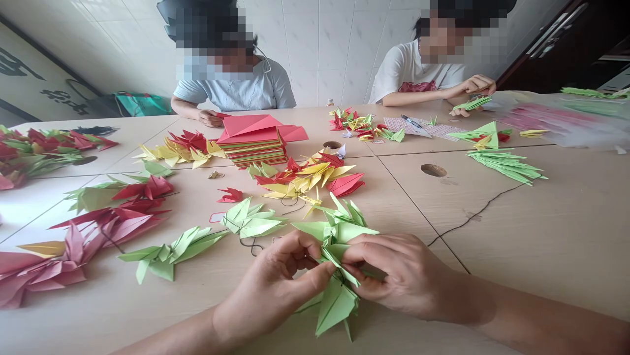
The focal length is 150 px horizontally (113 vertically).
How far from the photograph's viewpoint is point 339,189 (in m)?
0.304

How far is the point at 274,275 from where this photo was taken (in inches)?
5.56

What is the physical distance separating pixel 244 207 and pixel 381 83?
2.994ft

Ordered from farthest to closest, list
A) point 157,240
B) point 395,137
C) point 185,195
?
point 395,137
point 185,195
point 157,240

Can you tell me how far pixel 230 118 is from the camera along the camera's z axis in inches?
15.87

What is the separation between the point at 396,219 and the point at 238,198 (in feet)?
0.957

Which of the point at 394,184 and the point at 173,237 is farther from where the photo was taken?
the point at 394,184

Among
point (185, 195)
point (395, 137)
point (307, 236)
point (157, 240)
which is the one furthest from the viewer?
point (395, 137)

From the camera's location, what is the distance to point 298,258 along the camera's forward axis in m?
0.184

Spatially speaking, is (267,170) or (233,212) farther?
(267,170)

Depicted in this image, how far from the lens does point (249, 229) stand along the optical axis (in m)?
0.241

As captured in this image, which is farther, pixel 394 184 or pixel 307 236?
pixel 394 184

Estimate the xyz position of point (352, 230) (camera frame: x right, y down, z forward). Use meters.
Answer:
(0.051, 0.083, 0.186)

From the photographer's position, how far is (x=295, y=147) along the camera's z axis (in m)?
0.464

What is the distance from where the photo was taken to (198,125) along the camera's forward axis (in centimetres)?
71.6

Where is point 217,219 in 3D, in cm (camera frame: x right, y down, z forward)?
(-16.8, 9.8, 28.2)

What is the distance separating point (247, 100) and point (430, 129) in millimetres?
757

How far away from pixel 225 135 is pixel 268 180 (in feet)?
0.531

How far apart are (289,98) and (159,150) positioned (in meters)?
0.622

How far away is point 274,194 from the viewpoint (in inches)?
11.65

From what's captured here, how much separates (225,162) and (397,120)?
0.632m

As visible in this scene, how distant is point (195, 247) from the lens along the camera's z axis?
0.231 metres

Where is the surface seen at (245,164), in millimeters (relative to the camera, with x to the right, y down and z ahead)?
(-165, -45, 395)
